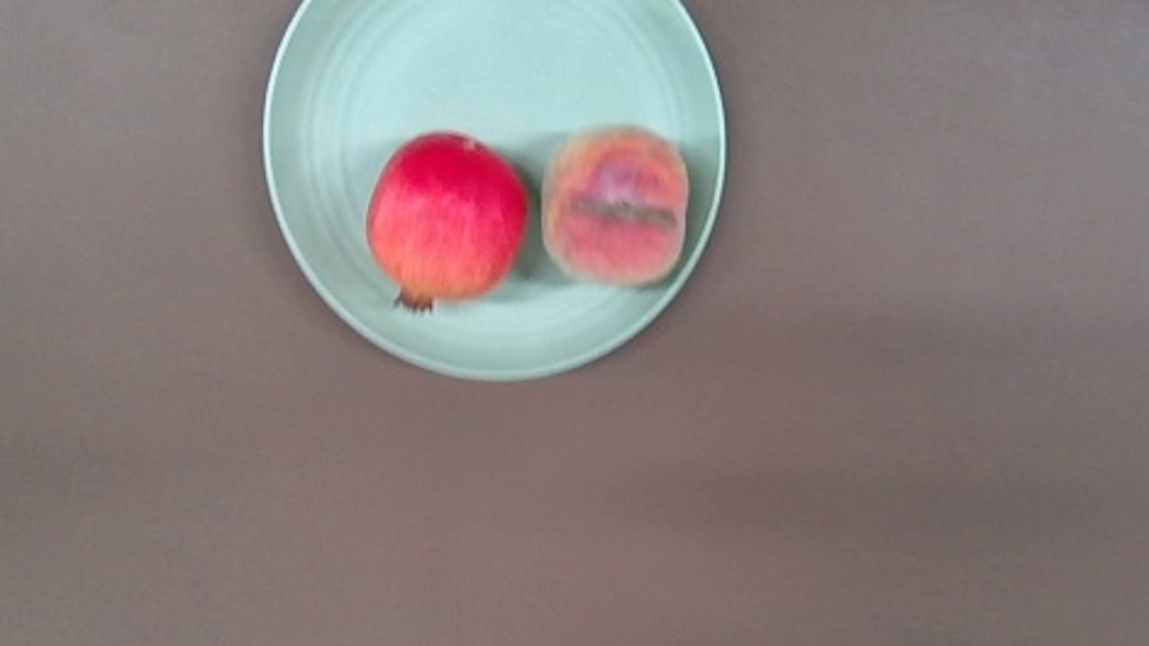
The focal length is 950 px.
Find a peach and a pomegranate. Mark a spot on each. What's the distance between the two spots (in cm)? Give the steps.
Peach: at (613, 191), depth ≈ 43.2 cm
Pomegranate: at (447, 208), depth ≈ 42.4 cm
Gap across the image ≈ 7.5 cm
Depth gap = 43.2 − 42.4 = 0.8 cm
Straight-line distance = √(gap across the image² + depth gap²) = √(7.5² + 0.8²) = 7.5 cm
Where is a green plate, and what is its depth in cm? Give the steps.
Position in the image: (506, 25)
Edge pixels: (264, 141), (723, 141)
Size in pixels = 723 − 264 = 459 px
Actual size ≈ 22.8 cm
Distance = focal length × actual size ÷ size in pixels = 950 × 22.8 ÷ 459 = 47.2 cm
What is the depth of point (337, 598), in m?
0.56
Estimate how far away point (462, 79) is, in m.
0.47
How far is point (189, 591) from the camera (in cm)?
55.2
